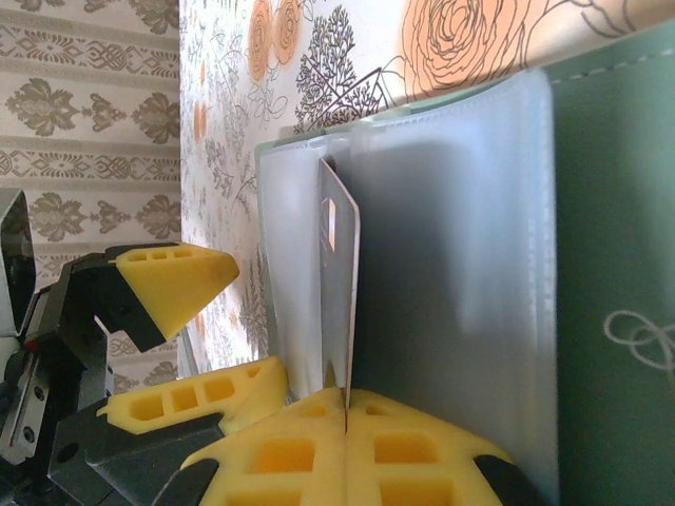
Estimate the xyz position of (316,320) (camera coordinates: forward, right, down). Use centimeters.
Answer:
(14.3, -0.8, 2.4)

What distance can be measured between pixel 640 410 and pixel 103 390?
0.210 meters

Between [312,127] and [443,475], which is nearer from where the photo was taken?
[443,475]

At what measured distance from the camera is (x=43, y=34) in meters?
0.484

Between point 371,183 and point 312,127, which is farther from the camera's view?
point 312,127

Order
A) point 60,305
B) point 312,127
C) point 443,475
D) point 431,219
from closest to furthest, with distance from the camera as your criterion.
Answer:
1. point 443,475
2. point 431,219
3. point 312,127
4. point 60,305

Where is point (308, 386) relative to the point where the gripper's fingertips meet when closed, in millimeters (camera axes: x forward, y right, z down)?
(52, -13, 12)

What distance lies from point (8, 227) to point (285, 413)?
0.117m

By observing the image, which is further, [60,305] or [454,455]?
[60,305]

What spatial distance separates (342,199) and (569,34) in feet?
0.174

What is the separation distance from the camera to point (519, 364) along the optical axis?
0.211 feet

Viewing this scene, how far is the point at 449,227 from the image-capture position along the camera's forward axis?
7.7 centimetres

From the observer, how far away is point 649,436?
0.174ft

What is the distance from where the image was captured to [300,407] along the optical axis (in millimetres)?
81

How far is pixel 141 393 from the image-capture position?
0.451ft

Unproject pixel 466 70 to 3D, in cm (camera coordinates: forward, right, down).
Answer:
(7.9, 2.4, -3.5)

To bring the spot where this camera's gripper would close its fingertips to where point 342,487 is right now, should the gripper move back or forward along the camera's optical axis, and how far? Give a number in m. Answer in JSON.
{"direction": "back", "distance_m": 0.037}

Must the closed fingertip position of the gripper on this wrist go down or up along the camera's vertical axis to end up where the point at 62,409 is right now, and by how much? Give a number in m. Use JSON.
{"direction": "down", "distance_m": 0.028}

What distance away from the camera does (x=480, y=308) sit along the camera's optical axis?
7.2cm

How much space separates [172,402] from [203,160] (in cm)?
27.7

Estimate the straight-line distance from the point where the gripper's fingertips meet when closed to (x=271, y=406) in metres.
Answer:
0.068

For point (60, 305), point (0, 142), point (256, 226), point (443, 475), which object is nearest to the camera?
point (443, 475)

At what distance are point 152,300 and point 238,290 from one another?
0.053 meters

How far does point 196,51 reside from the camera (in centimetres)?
37.7

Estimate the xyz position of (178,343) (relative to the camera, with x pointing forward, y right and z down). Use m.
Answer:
(0.645, -0.255, 0.142)

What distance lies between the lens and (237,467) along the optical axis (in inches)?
2.42

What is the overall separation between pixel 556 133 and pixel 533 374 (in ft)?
0.120
